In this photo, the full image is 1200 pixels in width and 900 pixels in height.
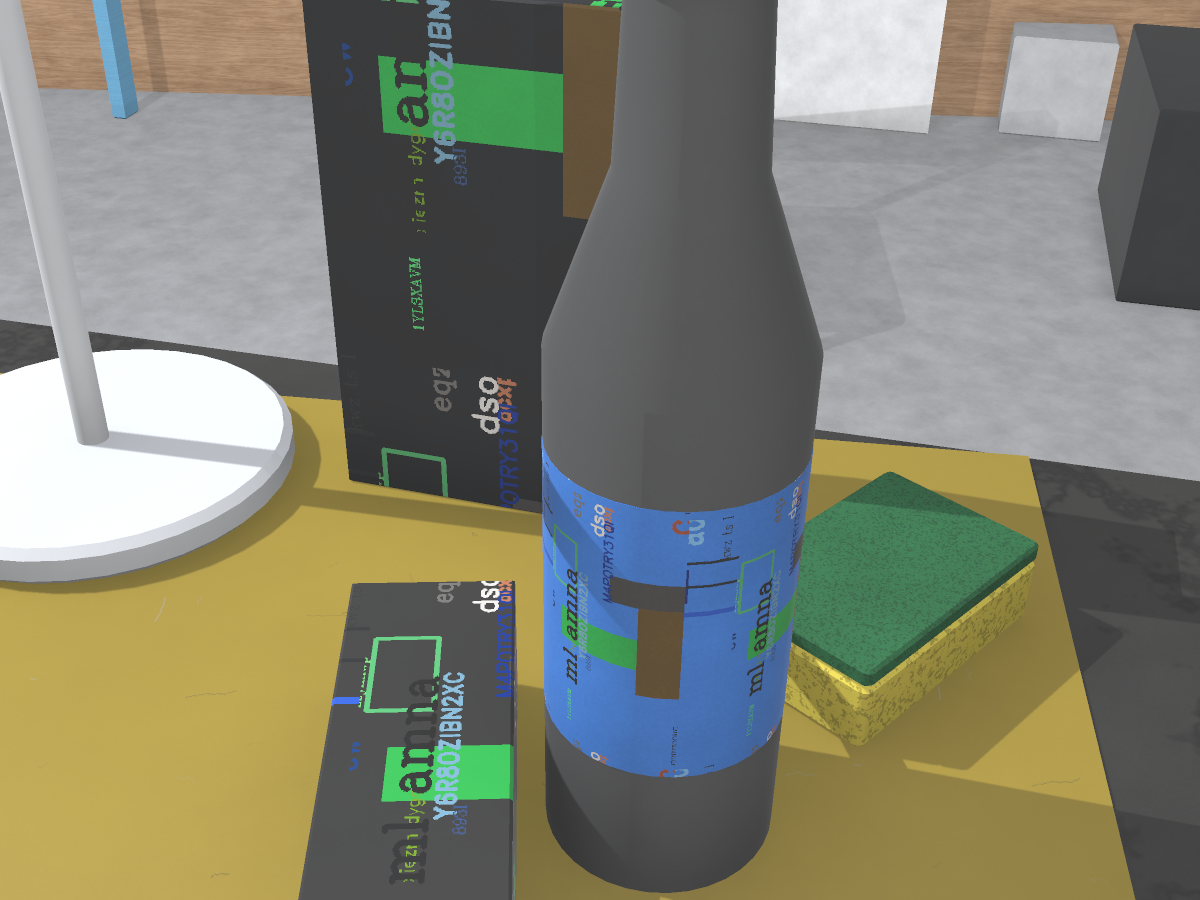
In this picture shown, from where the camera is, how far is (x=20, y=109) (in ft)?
1.394

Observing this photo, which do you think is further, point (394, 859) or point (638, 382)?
point (394, 859)

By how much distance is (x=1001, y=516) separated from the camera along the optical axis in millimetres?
485

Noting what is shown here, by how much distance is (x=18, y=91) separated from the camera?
42.2cm

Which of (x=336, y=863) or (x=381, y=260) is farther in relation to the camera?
(x=381, y=260)

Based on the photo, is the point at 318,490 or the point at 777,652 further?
the point at 318,490

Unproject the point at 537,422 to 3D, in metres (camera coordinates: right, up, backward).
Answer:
(-0.021, 0.009, -0.462)

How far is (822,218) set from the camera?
264.9 cm

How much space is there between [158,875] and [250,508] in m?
0.153

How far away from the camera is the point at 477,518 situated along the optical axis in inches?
18.88

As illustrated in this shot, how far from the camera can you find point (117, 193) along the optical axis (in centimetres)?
270.5

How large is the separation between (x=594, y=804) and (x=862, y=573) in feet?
0.387

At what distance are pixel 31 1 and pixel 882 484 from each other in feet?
10.460

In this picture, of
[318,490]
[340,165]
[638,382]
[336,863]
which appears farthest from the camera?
[318,490]

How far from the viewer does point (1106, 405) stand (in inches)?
81.18

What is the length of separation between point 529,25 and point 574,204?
54mm

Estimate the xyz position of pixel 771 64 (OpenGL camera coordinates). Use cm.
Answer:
(3.2, 7.2, -25.8)

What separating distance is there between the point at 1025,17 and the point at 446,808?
307.5cm

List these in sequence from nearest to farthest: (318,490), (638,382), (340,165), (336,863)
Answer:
(638,382), (336,863), (340,165), (318,490)

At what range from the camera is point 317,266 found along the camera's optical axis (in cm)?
243.4

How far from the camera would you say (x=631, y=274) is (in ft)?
0.879

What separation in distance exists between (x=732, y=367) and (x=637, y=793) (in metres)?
0.114

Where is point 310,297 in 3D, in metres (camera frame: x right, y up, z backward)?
(-0.486, 0.256, -2.330)
